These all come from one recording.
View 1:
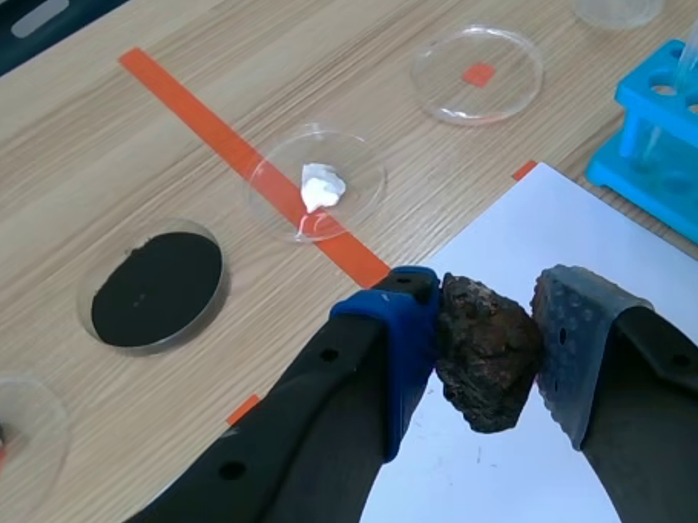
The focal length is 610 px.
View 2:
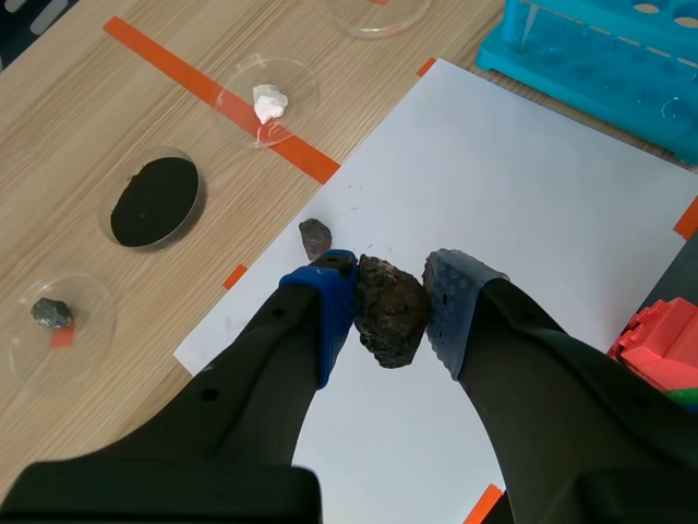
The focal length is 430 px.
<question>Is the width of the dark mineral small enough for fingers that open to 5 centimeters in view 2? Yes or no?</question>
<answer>yes</answer>
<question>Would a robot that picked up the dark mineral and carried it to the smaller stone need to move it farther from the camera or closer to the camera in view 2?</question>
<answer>farther</answer>
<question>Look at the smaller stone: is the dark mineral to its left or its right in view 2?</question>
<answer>right</answer>
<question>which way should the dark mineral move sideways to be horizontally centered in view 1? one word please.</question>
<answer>left</answer>
